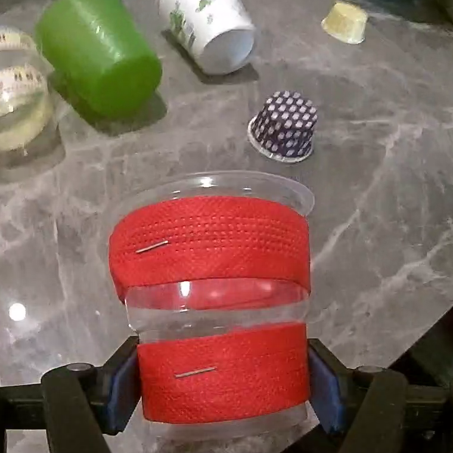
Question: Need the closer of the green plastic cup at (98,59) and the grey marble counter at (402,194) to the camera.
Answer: The green plastic cup

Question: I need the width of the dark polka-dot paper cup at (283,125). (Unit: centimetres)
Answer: 4.7cm

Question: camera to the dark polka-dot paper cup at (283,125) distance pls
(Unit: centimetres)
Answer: 27.9cm

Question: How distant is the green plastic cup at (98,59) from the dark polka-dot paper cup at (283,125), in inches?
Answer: 4.9in

